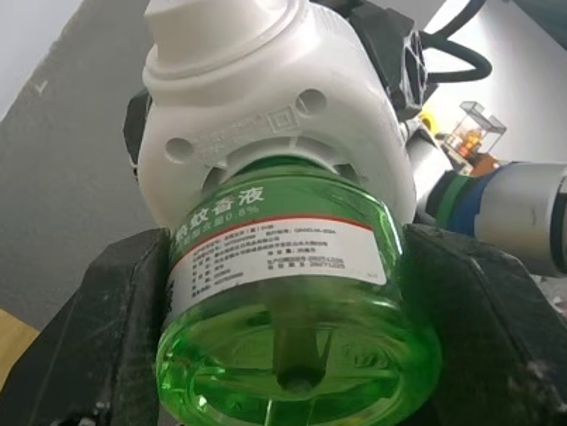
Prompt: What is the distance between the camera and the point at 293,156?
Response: around 0.101 m

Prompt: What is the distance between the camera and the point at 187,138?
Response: around 0.102 m

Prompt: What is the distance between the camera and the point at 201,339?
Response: around 0.077 m

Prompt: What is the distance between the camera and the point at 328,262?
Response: around 0.078 m

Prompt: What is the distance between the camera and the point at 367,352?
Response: around 0.082 m

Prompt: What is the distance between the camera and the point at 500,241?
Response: around 0.305 m

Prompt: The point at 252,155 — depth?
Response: around 0.103 m

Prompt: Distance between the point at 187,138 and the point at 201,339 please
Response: around 0.040 m

